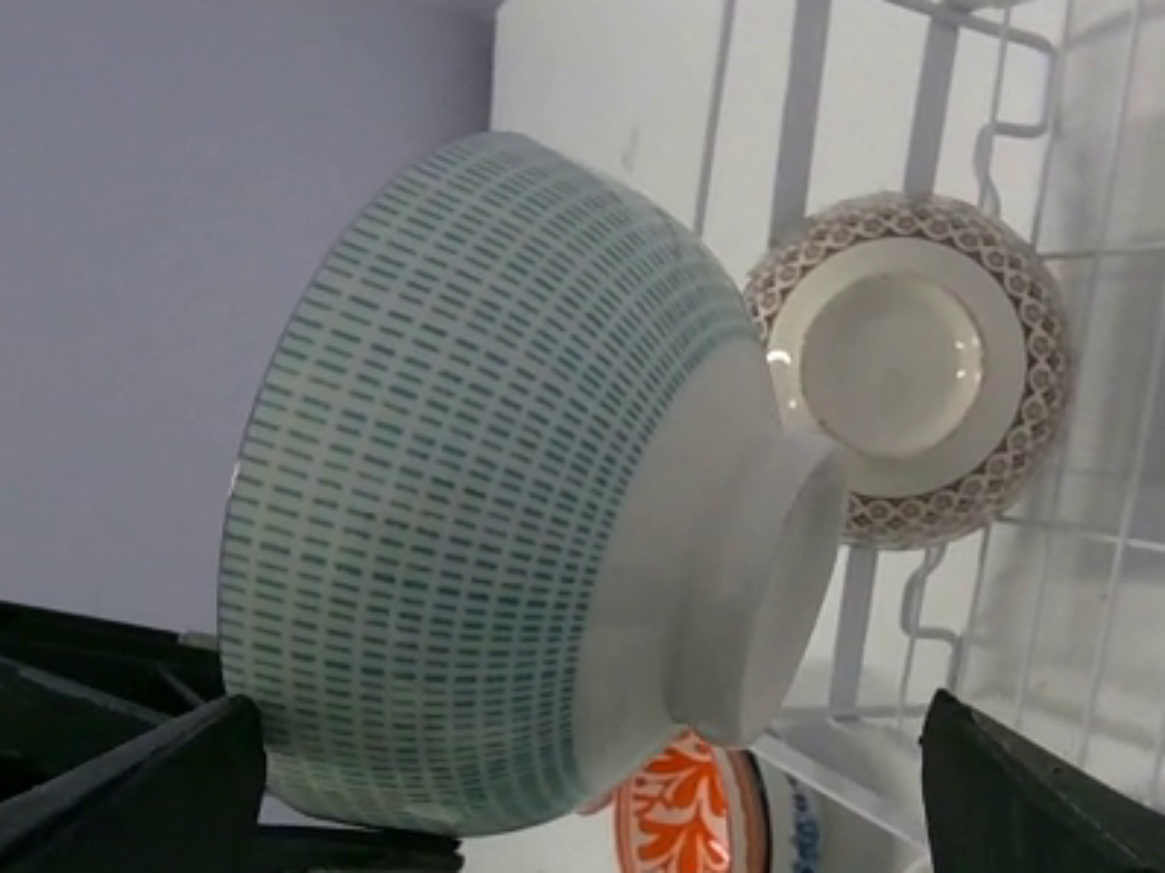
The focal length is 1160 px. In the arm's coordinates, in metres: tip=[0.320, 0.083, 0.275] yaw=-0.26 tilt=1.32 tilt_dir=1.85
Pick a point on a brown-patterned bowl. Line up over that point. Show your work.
Brown-patterned bowl: at (908, 317)
Where the gripper would land: (587, 720)
Error right in the image: about -0.109 m (measured parallel to the ground, though from here the point appears right of the landing spot)
Error up in the image: about 0.110 m
Image right, in the arm's axes = (cos(yaw), sin(yaw)) = (cos(-0.26), sin(-0.26)) = (0.966, -0.257)
Image up, in the arm's axes = (-sin(yaw), cos(yaw)) = (0.257, 0.966)
Move = error right * image right + error up * image up = -0.109 * (0.966, -0.257) + 0.110 * (0.257, 0.966) = (-0.077, 0.134) m
Target = tip + move = (0.320, 0.083) + (-0.077, 0.134) = (0.243, 0.217) m
Length of the move = sqrt((-0.077)^2 + 0.134^2) = 0.155 m
Already lined up (within 0.02 m)? 0.155 >= 0.02, so no
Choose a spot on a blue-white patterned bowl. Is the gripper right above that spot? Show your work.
Blue-white patterned bowl: at (531, 537)
Where the gripper would land: (587, 720)
Error right in the image: about 0.007 m (measured parallel to the ground, though from here the point appears left of the landing spot)
Error up in the image: about 0.023 m
Image right, in the arm's axes = (cos(yaw), sin(yaw)) = (cos(-0.26), sin(-0.26)) = (0.966, -0.257)
Image up, in the arm's axes = (-sin(yaw), cos(yaw)) = (0.257, 0.966)
Move = error right * image right + error up * image up = 0.007 * (0.966, -0.257) + 0.023 * (0.257, 0.966) = (0.013, 0.020) m
Target = tip + move = (0.320, 0.083) + (0.013, 0.020) = (0.333, 0.103) m
Length of the move = sqrt(0.013^2 + 0.020^2) = 0.024 m
Lined up (within 0.02 m)? 0.024 >= 0.02, so no
